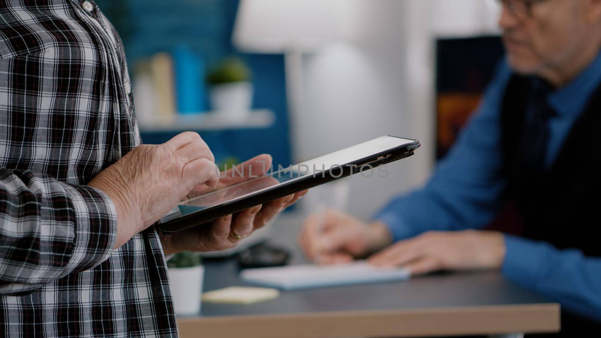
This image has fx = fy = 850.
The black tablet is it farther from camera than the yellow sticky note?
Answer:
no
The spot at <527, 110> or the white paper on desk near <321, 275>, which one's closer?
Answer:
the white paper on desk near <321, 275>
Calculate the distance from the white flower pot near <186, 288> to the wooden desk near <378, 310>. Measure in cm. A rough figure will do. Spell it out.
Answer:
twenty-three centimetres
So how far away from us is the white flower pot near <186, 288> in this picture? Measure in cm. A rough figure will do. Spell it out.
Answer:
one hundred two centimetres
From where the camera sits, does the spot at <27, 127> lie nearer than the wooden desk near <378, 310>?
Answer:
yes
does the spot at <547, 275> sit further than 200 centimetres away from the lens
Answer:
no
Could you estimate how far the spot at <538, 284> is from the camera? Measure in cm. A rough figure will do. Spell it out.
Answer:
one hundred twenty-seven centimetres
